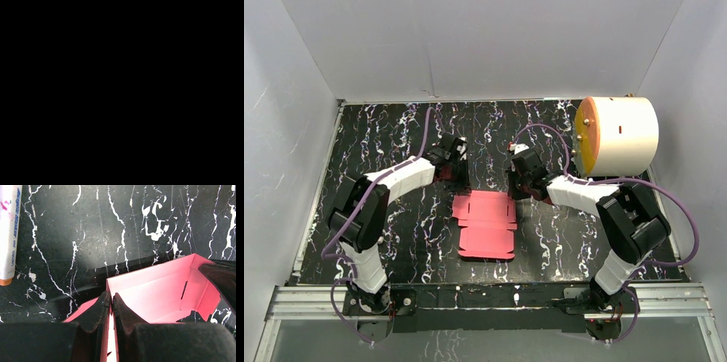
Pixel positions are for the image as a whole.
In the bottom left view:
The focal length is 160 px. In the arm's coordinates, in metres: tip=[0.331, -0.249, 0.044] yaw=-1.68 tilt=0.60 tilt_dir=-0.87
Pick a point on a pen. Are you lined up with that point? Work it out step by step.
Pen: at (7, 233)
Where the gripper would land if it went straight down: (100, 281)
Gap right in the image ≈ -0.071 m
Gap up in the image ≈ 0.060 m
Image right, in the arm's axes = (cos(yaw), sin(yaw)) = (cos(-1.68), sin(-1.68)) = (-0.109, -0.994)
Image up, in the arm's axes = (-sin(yaw), cos(yaw)) = (0.994, -0.109)
Move = gap right × image right + gap up × image up = -0.071 × (-0.109, -0.994) + 0.060 × (0.994, -0.109) = (0.067, 0.064) m
New position = tip + move = (0.331, -0.249) + (0.067, 0.064) = (0.398, -0.185) m
Length of the move = √(0.067² + 0.064²) = 0.093 m
Lined up (within 0.02 m)? 0.093 ≥ 0.02, so no
